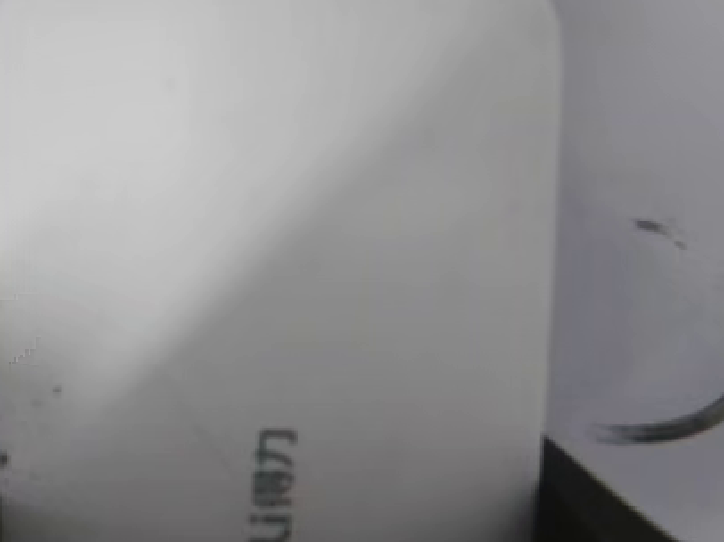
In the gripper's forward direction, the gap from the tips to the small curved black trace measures two centimetres.
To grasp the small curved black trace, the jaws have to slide right.
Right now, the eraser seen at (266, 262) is four centimetres from the gripper tips.
